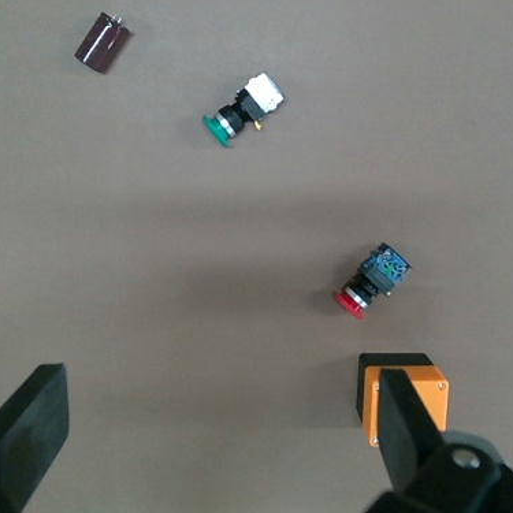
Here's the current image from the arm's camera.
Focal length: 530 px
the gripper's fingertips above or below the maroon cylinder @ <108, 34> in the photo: below
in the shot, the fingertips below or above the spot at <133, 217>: below
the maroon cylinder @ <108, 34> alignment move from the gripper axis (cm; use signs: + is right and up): [-13.2, 16.4]
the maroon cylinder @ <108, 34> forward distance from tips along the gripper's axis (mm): 363
